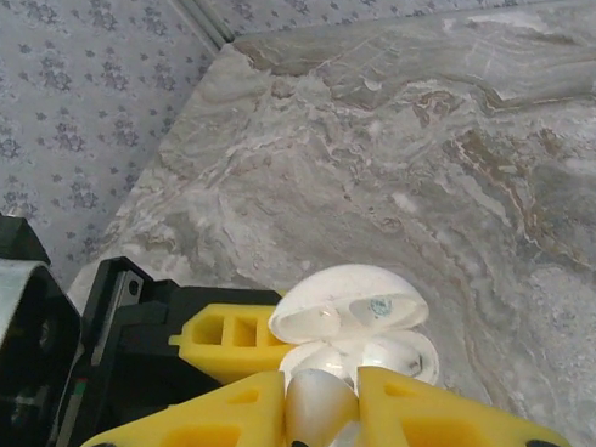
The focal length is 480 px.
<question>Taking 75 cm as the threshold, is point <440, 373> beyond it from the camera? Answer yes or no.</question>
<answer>no</answer>
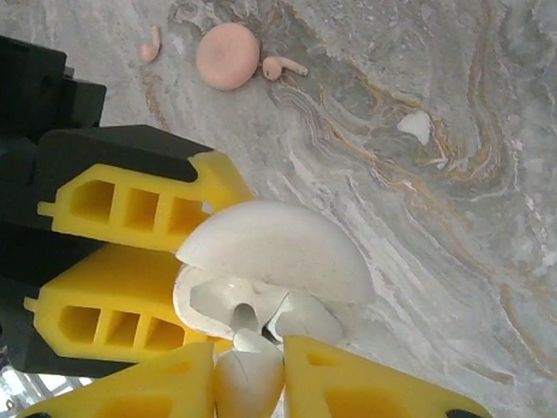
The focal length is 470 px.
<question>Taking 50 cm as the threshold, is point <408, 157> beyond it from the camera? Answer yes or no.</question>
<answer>no</answer>
